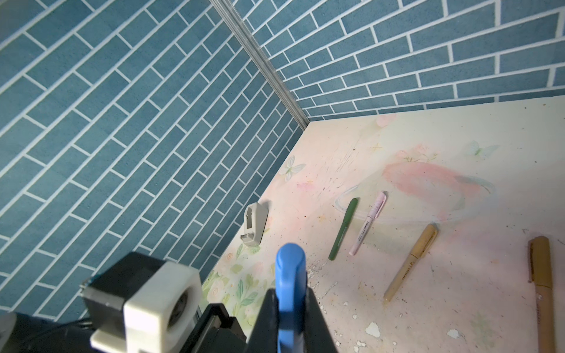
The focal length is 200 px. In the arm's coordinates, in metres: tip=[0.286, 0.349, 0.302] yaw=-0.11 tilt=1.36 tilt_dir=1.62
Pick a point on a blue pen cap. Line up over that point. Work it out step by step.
Blue pen cap: pixel (291, 256)
Going straight down, the gripper lands: below the image
Error right in the image ≈ 0.019 m
Error up in the image ≈ 0.004 m
Image right, in the arm's axes = (cos(yaw), sin(yaw)) = (cos(-0.11), sin(-0.11)) = (0.994, -0.110)
Image up, in the arm's axes = (-sin(yaw), cos(yaw)) = (0.110, 0.994)
Move = error right × image right + error up × image up = 0.019 × (0.994, -0.110) + 0.004 × (0.110, 0.994) = (0.019, 0.002) m
Target = tip + move = (0.286, 0.349) + (0.019, 0.002) = (0.305, 0.351) m
Length of the move = √(0.019² + 0.002²) = 0.019 m
Lined up already (within 0.02 m)? 0.019 < 0.02, so yes
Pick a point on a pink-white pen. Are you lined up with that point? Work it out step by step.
Pink-white pen: pixel (381, 197)
Going straight down, the gripper lands: below the image
Error right in the image ≈ 0.045 m
Error up in the image ≈ 0.254 m
Image right, in the arm's axes = (cos(yaw), sin(yaw)) = (cos(-0.11), sin(-0.11)) = (0.994, -0.110)
Image up, in the arm's axes = (-sin(yaw), cos(yaw)) = (0.110, 0.994)
Move = error right × image right + error up × image up = 0.045 × (0.994, -0.110) + 0.254 × (0.110, 0.994) = (0.073, 0.248) m
Target = tip + move = (0.286, 0.349) + (0.073, 0.248) = (0.359, 0.597) m
Length of the move = √(0.073² + 0.248²) = 0.259 m
Lined up (within 0.02 m)? 0.259 ≥ 0.02, so no
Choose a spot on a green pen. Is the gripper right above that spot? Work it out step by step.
Green pen: pixel (352, 206)
Going straight down, the gripper lands: below the image
Error right in the image ≈ -0.017 m
Error up in the image ≈ 0.264 m
Image right, in the arm's axes = (cos(yaw), sin(yaw)) = (cos(-0.11), sin(-0.11)) = (0.994, -0.110)
Image up, in the arm's axes = (-sin(yaw), cos(yaw)) = (0.110, 0.994)
Move = error right × image right + error up × image up = -0.017 × (0.994, -0.110) + 0.264 × (0.110, 0.994) = (0.012, 0.264) m
Target = tip + move = (0.286, 0.349) + (0.012, 0.264) = (0.298, 0.613) m
Length of the move = √(0.012² + 0.264²) = 0.264 m
Lined up (within 0.02 m)? 0.264 ≥ 0.02, so no
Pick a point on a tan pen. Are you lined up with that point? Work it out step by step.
Tan pen: pixel (428, 236)
Going straight down, the gripper lands: below the image
Error right in the image ≈ 0.085 m
Error up in the image ≈ 0.151 m
Image right, in the arm's axes = (cos(yaw), sin(yaw)) = (cos(-0.11), sin(-0.11)) = (0.994, -0.110)
Image up, in the arm's axes = (-sin(yaw), cos(yaw)) = (0.110, 0.994)
Move = error right × image right + error up × image up = 0.085 × (0.994, -0.110) + 0.151 × (0.110, 0.994) = (0.101, 0.141) m
Target = tip + move = (0.286, 0.349) + (0.101, 0.141) = (0.387, 0.490) m
Length of the move = √(0.101² + 0.141²) = 0.173 m
Lined up (within 0.02 m)? 0.173 ≥ 0.02, so no
